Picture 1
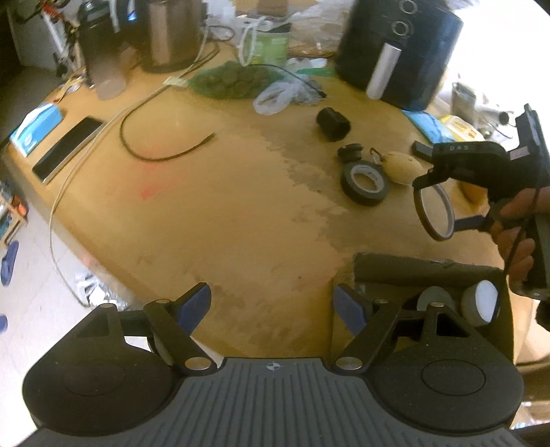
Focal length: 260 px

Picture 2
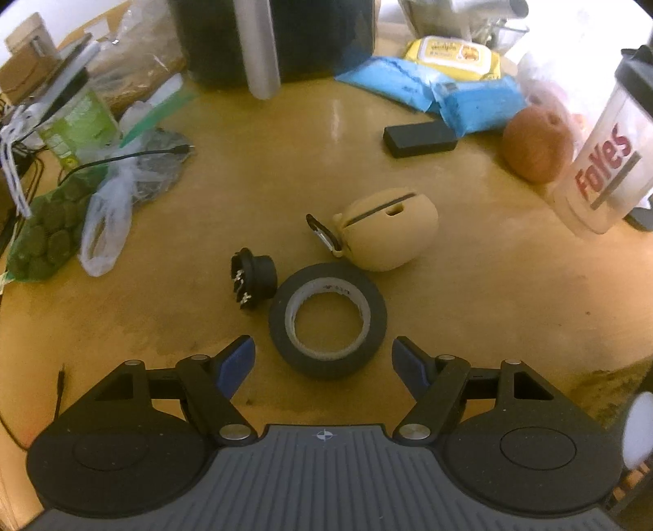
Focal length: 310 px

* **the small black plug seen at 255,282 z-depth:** 18.4 cm
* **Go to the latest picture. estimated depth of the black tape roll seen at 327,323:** 19.9 cm
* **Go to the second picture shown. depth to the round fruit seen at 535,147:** 21.0 cm
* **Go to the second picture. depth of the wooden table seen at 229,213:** 24.2 cm
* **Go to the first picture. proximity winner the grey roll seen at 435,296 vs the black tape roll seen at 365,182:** the grey roll
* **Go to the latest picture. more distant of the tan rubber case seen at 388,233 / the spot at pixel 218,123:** the spot at pixel 218,123
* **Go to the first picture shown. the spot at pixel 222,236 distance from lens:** 29.2 cm
